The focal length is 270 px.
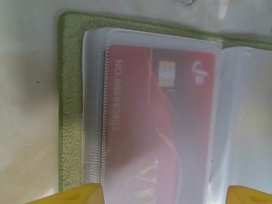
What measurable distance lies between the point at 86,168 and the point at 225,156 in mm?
75

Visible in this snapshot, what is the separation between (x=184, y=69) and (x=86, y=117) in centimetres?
4.6

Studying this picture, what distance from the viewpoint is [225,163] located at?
0.139m

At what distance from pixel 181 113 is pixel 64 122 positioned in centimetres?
4.9

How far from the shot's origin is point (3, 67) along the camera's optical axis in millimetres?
90

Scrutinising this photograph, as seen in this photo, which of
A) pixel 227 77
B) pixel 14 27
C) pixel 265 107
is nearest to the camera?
pixel 14 27

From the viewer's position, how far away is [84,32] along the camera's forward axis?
0.101 meters

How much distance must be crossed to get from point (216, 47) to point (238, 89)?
0.029m

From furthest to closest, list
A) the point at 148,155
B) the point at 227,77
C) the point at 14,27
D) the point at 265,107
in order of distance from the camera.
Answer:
the point at 265,107, the point at 227,77, the point at 148,155, the point at 14,27

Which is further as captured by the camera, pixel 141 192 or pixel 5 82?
pixel 141 192

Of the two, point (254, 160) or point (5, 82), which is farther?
point (254, 160)

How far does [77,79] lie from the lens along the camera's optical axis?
0.336 ft

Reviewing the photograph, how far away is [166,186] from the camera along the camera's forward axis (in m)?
0.120

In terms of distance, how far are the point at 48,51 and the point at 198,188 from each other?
93 mm

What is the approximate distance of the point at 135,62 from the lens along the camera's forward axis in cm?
10.4

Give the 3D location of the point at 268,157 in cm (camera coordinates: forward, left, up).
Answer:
(16.7, -8.8, -3.7)

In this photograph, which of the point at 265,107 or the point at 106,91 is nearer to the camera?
the point at 106,91

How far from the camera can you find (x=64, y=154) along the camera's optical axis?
10.4 centimetres

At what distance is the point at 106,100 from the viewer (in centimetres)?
10.2

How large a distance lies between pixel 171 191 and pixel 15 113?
0.243ft

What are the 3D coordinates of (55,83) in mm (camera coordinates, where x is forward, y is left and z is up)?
(100, 29, 7)

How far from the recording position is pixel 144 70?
106 mm

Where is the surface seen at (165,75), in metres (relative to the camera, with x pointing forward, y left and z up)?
(0.110, -0.013, 0.011)
